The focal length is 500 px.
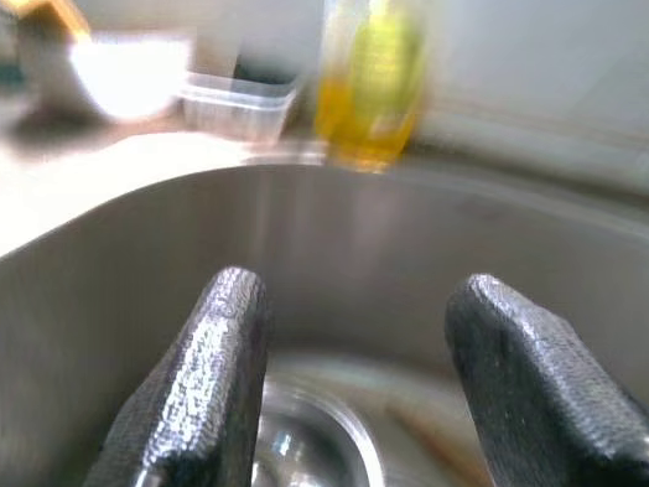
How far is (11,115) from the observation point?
1.128 ft

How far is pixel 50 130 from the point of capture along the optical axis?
12.95 inches

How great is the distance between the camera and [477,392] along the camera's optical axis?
0.088 meters

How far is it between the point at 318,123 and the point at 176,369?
1.000 ft

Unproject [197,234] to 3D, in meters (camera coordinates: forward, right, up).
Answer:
(0.326, -0.083, 0.006)

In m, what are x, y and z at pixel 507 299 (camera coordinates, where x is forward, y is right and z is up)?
(0.084, 0.031, -0.009)

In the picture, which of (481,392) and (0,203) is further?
(0,203)

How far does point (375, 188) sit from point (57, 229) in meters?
0.199

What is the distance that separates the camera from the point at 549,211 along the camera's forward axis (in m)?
0.319

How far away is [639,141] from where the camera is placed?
336mm

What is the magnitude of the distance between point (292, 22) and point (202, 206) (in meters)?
0.163

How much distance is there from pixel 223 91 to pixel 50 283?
16.7 cm

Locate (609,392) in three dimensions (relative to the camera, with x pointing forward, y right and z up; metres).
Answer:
(0.063, 0.036, -0.019)

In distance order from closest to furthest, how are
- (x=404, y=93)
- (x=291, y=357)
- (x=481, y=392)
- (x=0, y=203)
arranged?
(x=481, y=392), (x=0, y=203), (x=404, y=93), (x=291, y=357)

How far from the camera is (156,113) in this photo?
14.33 inches

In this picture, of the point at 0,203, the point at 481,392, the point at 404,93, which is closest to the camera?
the point at 481,392

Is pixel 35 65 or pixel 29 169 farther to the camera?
pixel 35 65

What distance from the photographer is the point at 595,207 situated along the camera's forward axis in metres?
0.317

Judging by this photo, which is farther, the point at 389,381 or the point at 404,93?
the point at 389,381

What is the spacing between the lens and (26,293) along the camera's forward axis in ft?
0.789

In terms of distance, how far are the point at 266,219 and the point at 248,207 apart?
17mm

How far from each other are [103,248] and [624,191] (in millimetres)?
335

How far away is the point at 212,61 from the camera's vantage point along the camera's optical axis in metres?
0.403
